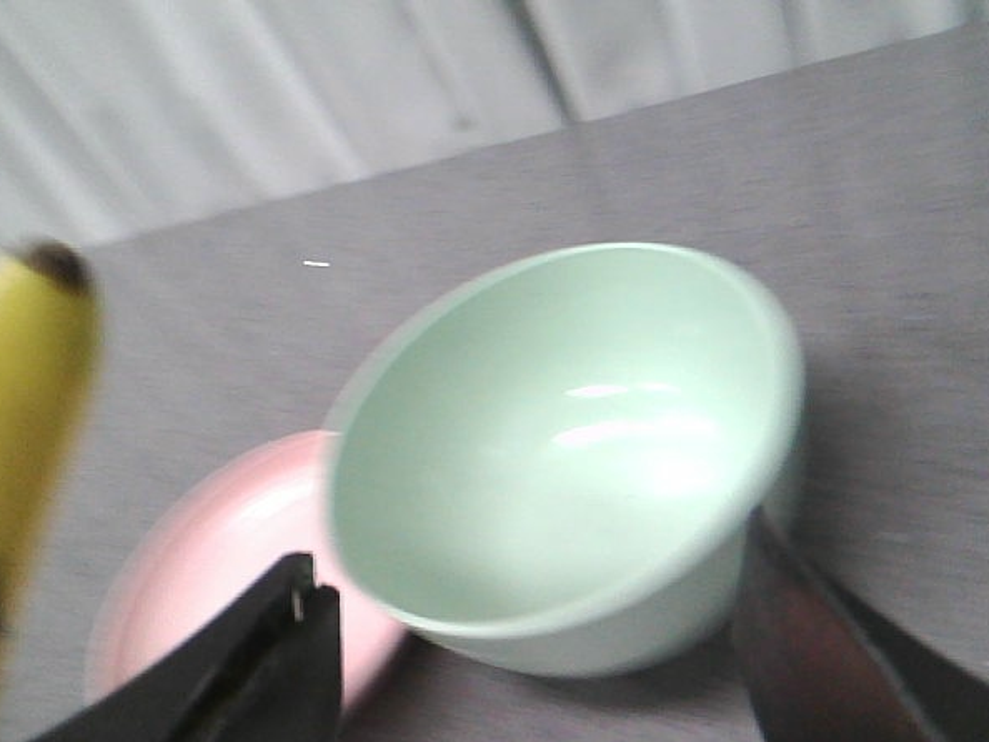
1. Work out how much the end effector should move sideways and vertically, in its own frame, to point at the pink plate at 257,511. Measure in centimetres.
Left by 16.0 centimetres; down by 17.5 centimetres.
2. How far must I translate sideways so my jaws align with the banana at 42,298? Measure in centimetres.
Left by 11.7 centimetres.
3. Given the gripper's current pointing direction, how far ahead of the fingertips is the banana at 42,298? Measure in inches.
3.7 inches.
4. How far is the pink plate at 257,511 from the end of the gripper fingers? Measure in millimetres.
410 millimetres.
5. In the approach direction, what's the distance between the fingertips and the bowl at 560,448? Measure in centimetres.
28.1 centimetres.
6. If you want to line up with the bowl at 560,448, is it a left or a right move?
Right.
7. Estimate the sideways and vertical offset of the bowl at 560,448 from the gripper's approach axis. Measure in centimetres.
Right by 1.7 centimetres; down by 10.8 centimetres.
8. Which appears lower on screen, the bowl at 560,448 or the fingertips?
The fingertips.
